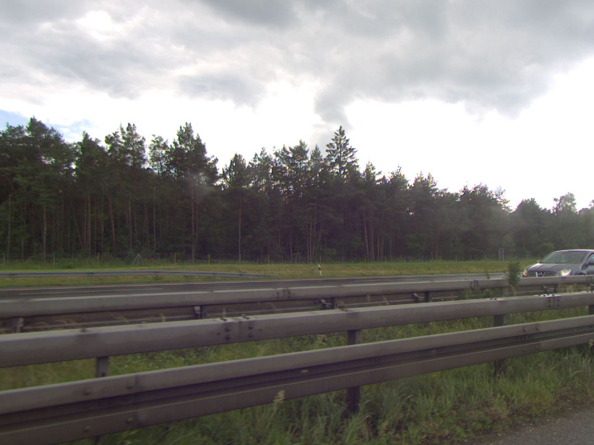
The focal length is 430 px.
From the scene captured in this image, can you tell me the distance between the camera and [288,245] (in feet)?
199

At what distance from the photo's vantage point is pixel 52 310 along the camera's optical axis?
4.84 meters

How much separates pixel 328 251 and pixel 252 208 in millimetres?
11431

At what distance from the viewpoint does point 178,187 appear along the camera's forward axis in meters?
50.4

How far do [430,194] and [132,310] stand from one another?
221 feet

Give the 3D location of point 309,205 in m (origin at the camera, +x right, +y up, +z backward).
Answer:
(1.57, 1.97, -53.28)

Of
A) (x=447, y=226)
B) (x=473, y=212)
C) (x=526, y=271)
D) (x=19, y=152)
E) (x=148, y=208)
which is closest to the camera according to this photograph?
(x=526, y=271)

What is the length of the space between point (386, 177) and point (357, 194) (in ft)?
19.9

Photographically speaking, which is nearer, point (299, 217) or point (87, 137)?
point (87, 137)

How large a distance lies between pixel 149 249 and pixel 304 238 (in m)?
21.0

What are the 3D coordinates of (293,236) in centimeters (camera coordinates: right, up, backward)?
(-44, -175, -5683)

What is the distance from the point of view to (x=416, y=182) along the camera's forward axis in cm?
6946

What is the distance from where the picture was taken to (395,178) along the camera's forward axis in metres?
63.6

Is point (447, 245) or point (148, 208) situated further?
point (447, 245)

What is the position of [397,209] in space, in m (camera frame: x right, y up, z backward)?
(14.50, 1.78, -62.41)

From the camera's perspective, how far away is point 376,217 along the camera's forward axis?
60564 millimetres

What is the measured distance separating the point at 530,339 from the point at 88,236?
146ft

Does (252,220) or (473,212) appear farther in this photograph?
(473,212)

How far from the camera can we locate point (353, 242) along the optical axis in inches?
2390

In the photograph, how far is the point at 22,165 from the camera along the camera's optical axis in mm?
38734

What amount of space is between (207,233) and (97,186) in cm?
1355

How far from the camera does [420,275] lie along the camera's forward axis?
23.8ft

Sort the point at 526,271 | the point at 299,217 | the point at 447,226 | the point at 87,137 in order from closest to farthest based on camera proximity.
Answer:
the point at 526,271 → the point at 87,137 → the point at 299,217 → the point at 447,226
